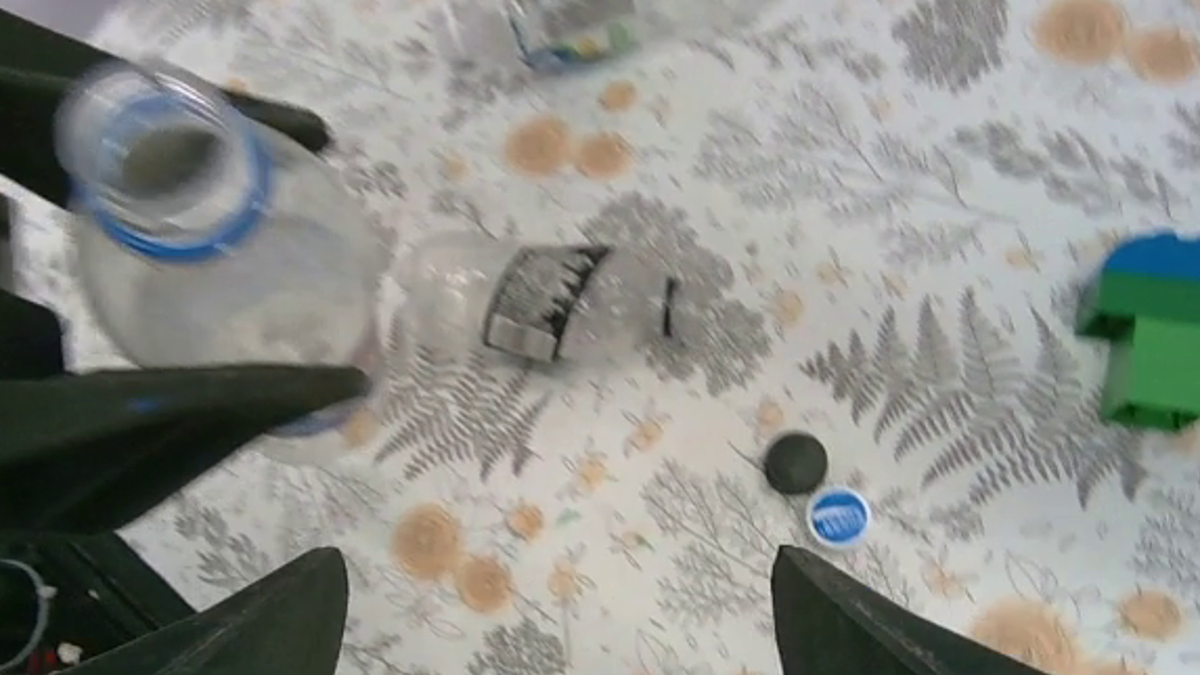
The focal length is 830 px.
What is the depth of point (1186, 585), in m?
0.35
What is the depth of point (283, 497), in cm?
47.5
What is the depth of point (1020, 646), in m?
0.36
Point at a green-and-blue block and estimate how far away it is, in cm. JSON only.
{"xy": [1163, 338], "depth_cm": 34.1}
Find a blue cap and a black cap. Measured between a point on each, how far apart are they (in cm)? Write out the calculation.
Blue cap: pixel (840, 516), depth ≈ 37.6 cm
Black cap: pixel (796, 460), depth ≈ 39.2 cm
Gap in the image plane ≈ 3.0 cm
Depth gap = 39.2 − 37.6 = 1.6 cm
Straight-line distance = √(gap in the image plane² + depth gap²) = √(3.0² + 1.6²) = 3.4 cm
